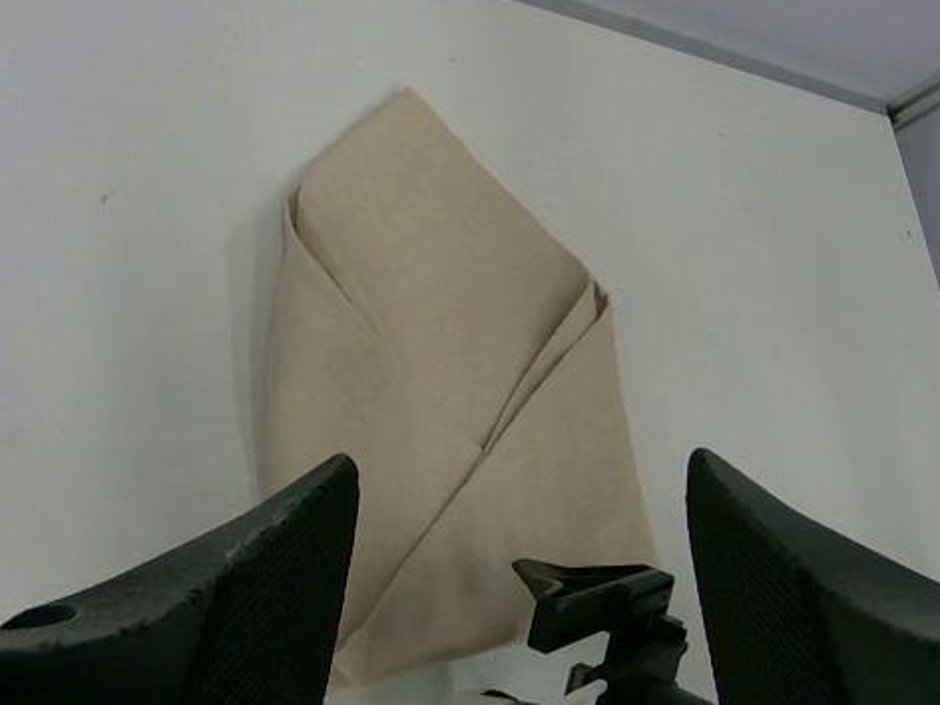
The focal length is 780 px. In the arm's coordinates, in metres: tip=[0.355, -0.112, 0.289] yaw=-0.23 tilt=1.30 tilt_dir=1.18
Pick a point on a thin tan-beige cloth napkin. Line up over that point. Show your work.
Thin tan-beige cloth napkin: pixel (443, 347)
Where the gripper would land: (222, 586)
Offset right in the image ≈ 0.107 m
Offset up in the image ≈ 0.144 m
Image right, in the arm's axes = (cos(yaw), sin(yaw)) = (cos(-0.23), sin(-0.23)) = (0.974, -0.228)
Image up, in the arm's axes = (-sin(yaw), cos(yaw)) = (0.228, 0.974)
Move = offset right × image right + offset up × image up = 0.107 × (0.974, -0.228) + 0.144 × (0.228, 0.974) = (0.137, 0.116) m
New position = tip + move = (0.355, -0.112) + (0.137, 0.116) = (0.492, 0.004) m
Length of the move = √(0.137² + 0.116²) = 0.180 m
Lined up already (within 0.02 m)? 0.180 ≥ 0.02, so no
